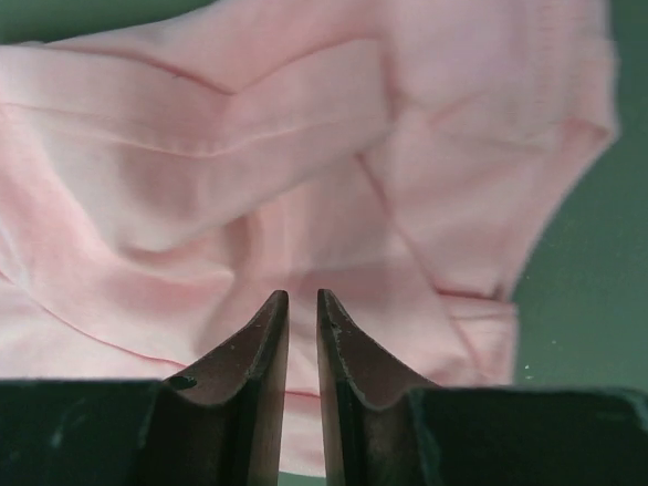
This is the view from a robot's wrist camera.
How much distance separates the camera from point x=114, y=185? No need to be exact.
14 centimeters.
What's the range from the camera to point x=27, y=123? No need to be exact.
15 centimeters.
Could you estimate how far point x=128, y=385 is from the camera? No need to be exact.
3 centimeters.
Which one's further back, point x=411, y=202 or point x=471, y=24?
Point x=411, y=202.
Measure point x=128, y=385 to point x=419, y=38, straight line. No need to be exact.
12 centimeters.
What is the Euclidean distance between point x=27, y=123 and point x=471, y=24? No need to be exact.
15 centimeters.
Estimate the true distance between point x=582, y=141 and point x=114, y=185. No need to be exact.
15 centimeters.
